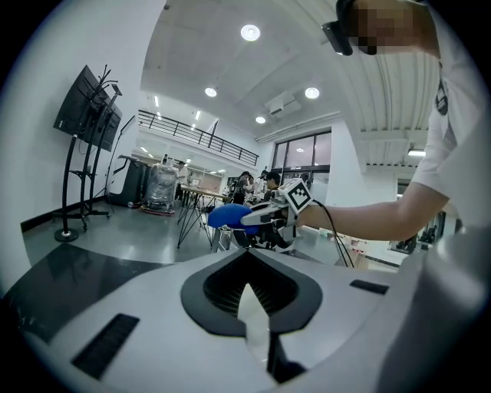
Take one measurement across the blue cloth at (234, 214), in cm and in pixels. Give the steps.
Actual span ≈ 6.2 cm
Edges: (232, 227), (237, 204)
Span in pixels = √((237 - 232)² + (227 - 204)²) = 24 px
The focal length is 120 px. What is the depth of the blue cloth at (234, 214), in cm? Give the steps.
Distance = focal length · actual span / span in pixels = 120 · 6.2 / 24 = 31.0 cm
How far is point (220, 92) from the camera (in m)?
4.45
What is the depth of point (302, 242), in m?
2.80
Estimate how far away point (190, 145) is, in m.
5.03
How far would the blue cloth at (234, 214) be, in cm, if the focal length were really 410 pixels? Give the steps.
Distance = focal length · actual span / span in pixels = 410 · 6.2 / 24 = 105.9 cm
